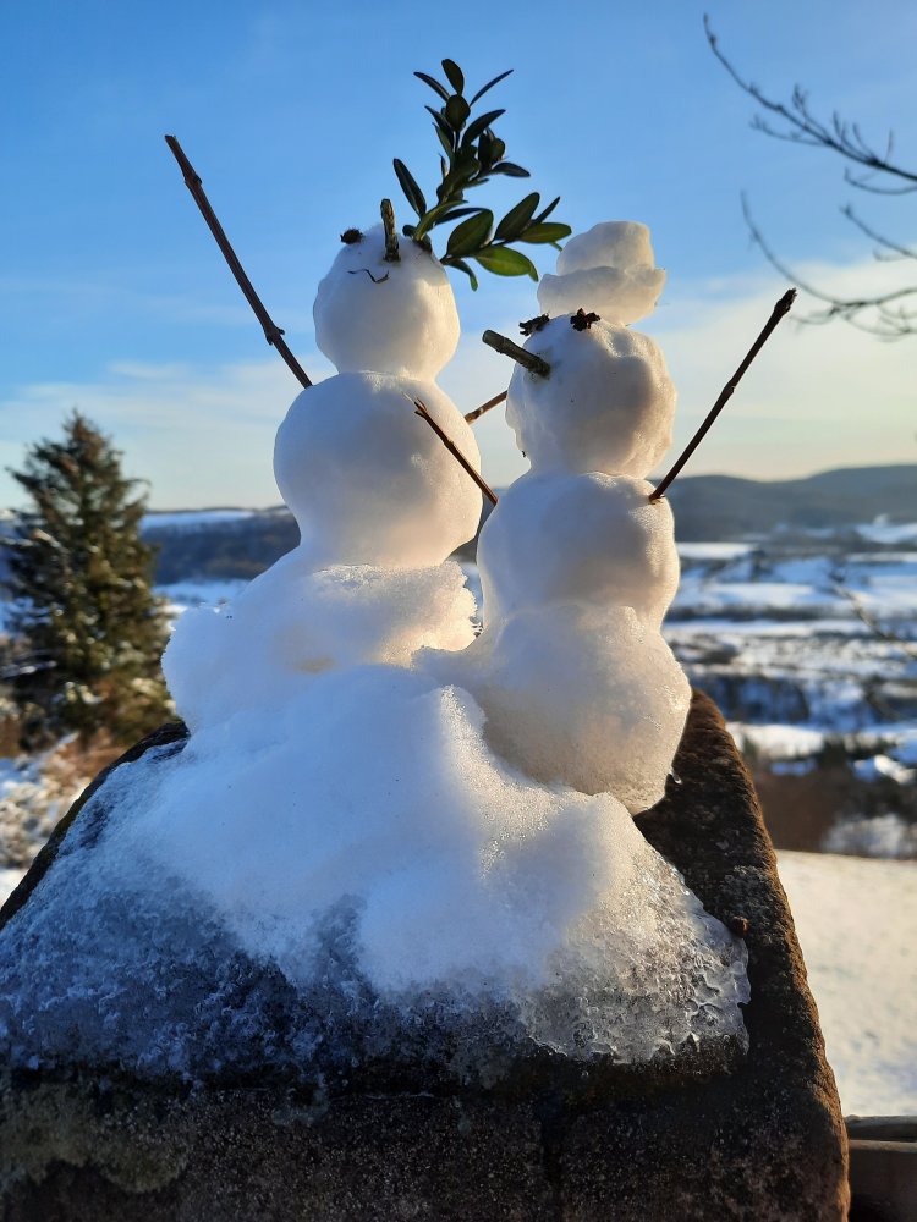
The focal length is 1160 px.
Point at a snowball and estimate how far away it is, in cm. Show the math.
Location: (309, 632)
Endpoints: (165, 673), (466, 588)
Size in pixels = √((466 - 165)² + (673 - 588)²) = 313 px
Actual size ≈ 11.2 cm
Depth = focal length · actual size / size in pixels = 1160 · 11.2 / 313 = 41.5 cm
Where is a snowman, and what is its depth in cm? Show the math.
Location: (586, 539)
Endpoints: (576, 788), (596, 226)
Size in pixels = √((596 - 576)² + (788 - 226)²) = 562 px
Actual size ≈ 19.2 cm
Depth = focal length · actual size / size in pixels = 1160 · 19.2 / 562 = 39.6 cm
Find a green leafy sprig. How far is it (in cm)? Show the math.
Location: (470, 172)
Endpoints: (443, 60), (504, 275)
Size in pixels = √((504 - 443)² + (275 - 60)²) = 223 px
Actual size ≈ 8.4 cm
Depth = focal length · actual size / size in pixels = 1160 · 8.4 / 223 = 43.7 cm
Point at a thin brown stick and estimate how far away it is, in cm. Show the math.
Location: (234, 263)
Endpoints: (168, 136), (302, 385)
Size in pixels = √((302 - 168)² + (385 - 136)²) = 283 px
Actual size ≈ 11.3 cm
Depth = focal length · actual size / size in pixels = 1160 · 11.3 / 283 = 46.3 cm
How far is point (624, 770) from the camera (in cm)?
39.4
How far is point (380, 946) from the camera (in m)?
0.339
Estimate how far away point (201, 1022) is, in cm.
34.4
